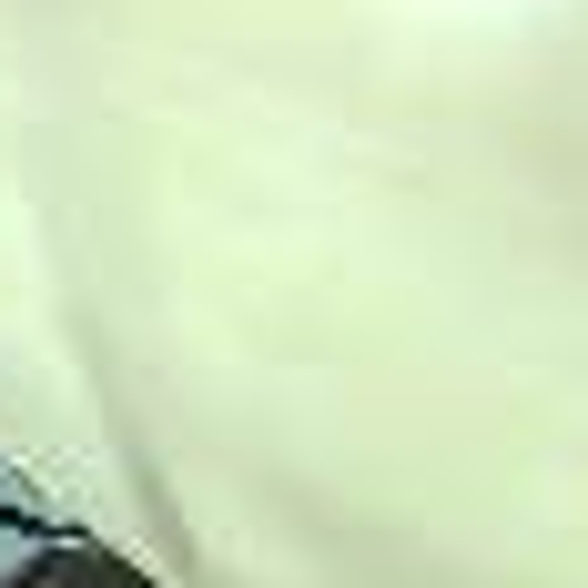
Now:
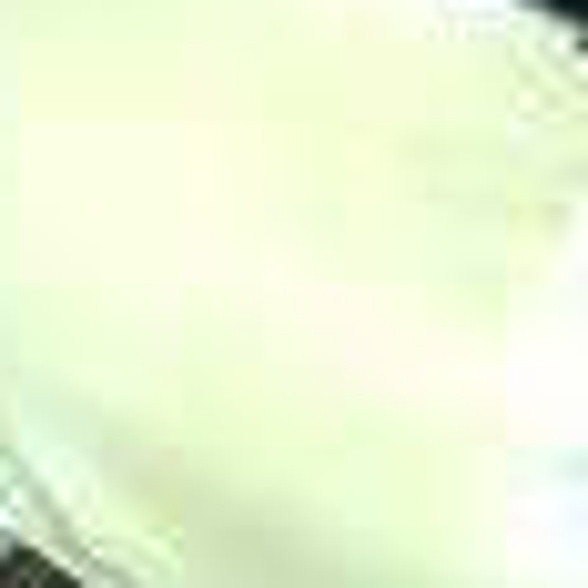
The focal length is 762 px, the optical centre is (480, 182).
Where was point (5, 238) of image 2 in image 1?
[226, 257]
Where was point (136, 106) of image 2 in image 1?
[439, 153]
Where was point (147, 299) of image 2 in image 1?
[385, 322]
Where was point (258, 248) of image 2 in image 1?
[532, 282]
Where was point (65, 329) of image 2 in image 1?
[270, 345]
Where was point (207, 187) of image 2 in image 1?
[495, 227]
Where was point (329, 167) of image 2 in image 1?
out of view
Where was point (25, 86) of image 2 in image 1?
[308, 123]
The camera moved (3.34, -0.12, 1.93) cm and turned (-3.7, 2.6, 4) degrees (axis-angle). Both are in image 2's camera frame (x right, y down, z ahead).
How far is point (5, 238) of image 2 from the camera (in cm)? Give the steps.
Match in image 1: (226, 257)
Lens distortion: too large to triangulate
Depth: about 13.4 cm
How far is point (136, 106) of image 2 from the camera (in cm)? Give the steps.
Match in image 1: (439, 153)
Lens distortion: too large to triangulate
Depth: about 9.6 cm
